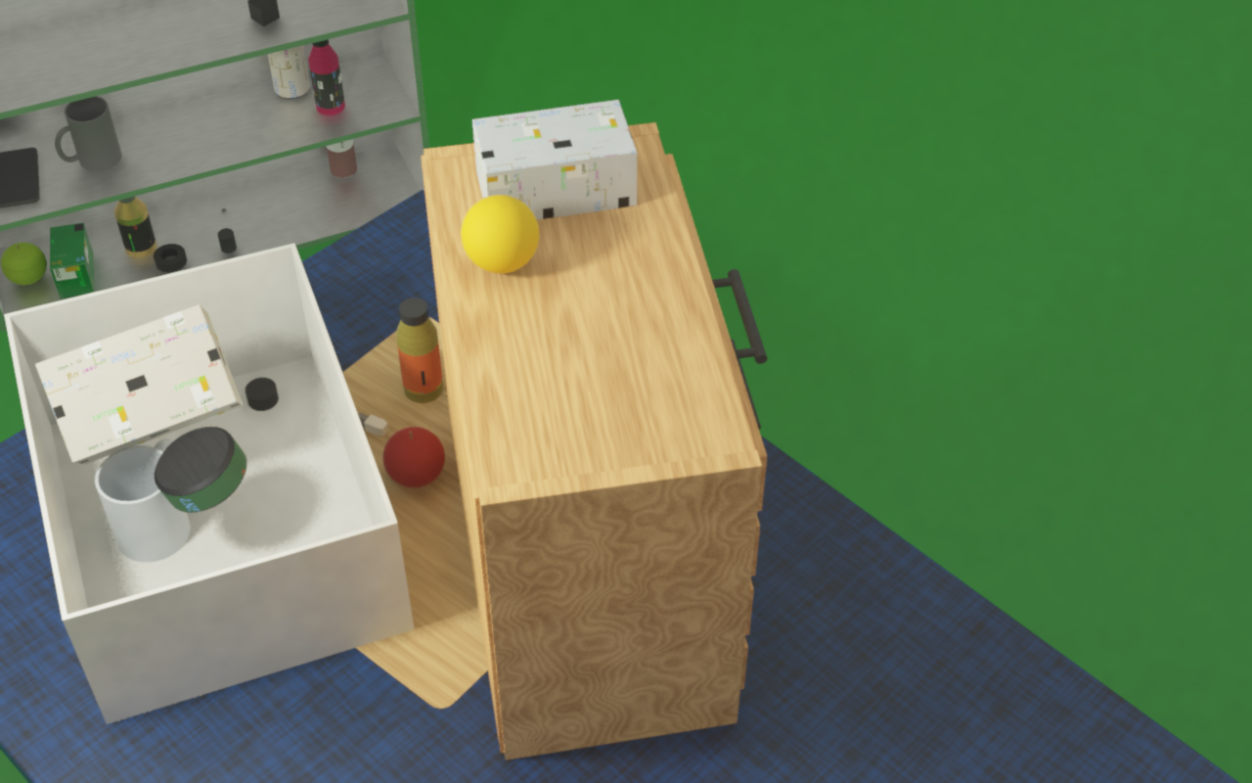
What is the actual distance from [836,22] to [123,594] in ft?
8.061

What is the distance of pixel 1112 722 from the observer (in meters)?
1.589

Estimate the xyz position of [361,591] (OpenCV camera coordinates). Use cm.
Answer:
(-24.9, 18.8, 158.5)

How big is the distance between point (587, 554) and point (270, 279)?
0.621 m

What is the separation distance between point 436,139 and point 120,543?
6.085 ft

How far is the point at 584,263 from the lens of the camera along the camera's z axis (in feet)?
4.801

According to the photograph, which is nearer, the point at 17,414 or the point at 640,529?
the point at 640,529

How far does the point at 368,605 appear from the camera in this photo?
160.3cm

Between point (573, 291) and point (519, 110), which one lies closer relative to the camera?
point (573, 291)

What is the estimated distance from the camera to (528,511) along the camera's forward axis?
129.8 centimetres

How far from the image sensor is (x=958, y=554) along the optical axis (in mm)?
2721

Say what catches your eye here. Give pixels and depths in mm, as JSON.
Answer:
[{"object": "mug", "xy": [144, 519], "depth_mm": 1659}, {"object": "box", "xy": [558, 159], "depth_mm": 1460}]

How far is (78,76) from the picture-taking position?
2811 mm

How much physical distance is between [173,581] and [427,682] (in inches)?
11.36

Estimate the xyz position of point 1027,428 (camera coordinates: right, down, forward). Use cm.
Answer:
(69.2, 6.3, 290.4)

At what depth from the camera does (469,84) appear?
3.548m

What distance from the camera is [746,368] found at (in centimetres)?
299.8

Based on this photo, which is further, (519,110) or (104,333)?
(519,110)
